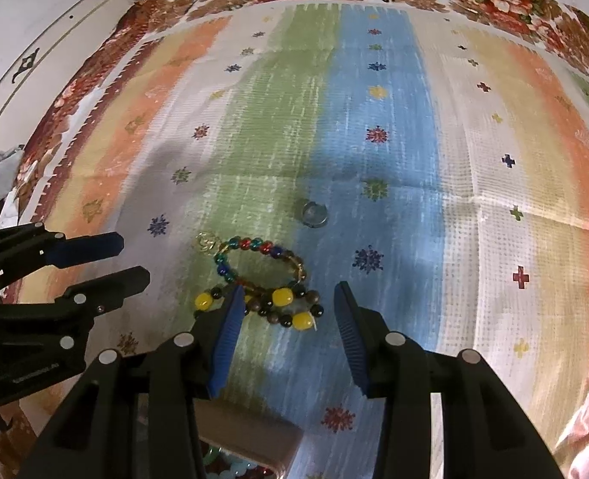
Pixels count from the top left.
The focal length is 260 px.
The point at (330, 264) appears at a camera distance of 19 centimetres.
Of the pair the point at (446, 127) and the point at (507, 316), the one farther out is the point at (446, 127).
Along the camera's viewing axis, the point at (75, 209) is 27 centimetres out.
Depth comparison of the point at (97, 79) and the point at (343, 17): the farther is the point at (97, 79).
